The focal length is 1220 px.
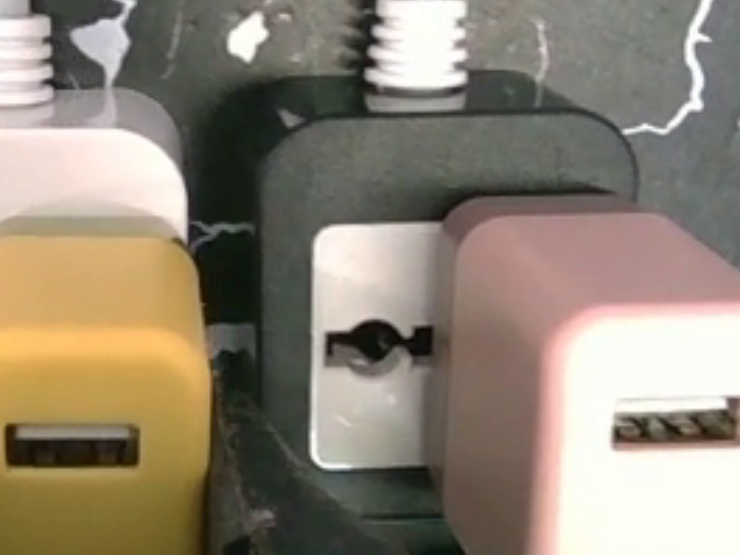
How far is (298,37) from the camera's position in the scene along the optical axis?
17.8 centimetres

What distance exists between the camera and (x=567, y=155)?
15.9 centimetres

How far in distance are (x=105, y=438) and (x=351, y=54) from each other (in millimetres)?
85

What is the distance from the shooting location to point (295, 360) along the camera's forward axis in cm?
16.0

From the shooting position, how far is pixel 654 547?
12.2cm

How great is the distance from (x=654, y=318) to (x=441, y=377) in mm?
43

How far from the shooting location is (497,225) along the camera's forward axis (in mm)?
142

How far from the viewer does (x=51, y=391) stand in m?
0.11

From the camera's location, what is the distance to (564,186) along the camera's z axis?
0.522 ft

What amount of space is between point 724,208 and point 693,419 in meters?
0.08

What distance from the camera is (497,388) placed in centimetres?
13.0

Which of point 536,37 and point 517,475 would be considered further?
point 536,37

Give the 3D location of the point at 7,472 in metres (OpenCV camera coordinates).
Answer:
(-0.034, 0.018, 0.111)

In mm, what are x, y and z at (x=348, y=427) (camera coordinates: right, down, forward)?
(-3, 20, 163)

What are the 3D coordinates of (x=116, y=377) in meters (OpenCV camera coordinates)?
(-0.024, 0.009, 0.111)

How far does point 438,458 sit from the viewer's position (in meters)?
0.16

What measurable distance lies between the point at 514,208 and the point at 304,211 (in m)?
0.03

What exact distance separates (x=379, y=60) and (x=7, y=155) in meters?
0.05

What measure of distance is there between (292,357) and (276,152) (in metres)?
0.03
